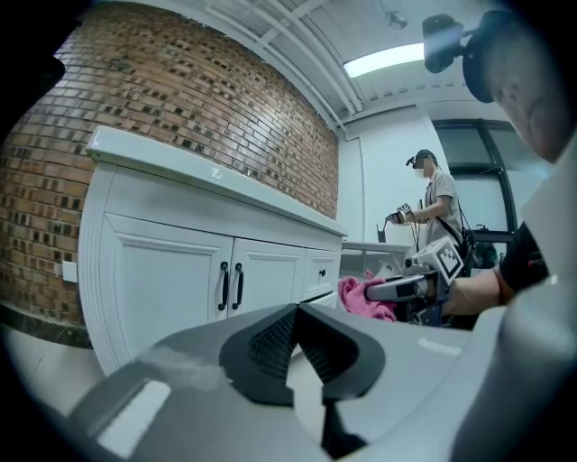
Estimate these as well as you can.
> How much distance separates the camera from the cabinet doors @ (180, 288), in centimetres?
23.5 cm from the camera.
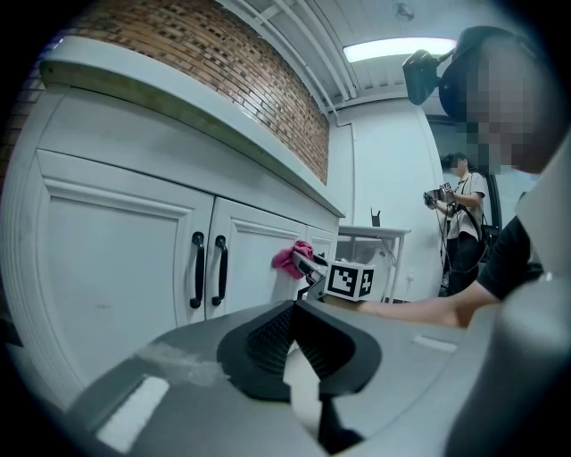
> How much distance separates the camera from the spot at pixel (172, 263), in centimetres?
15.7 cm from the camera.
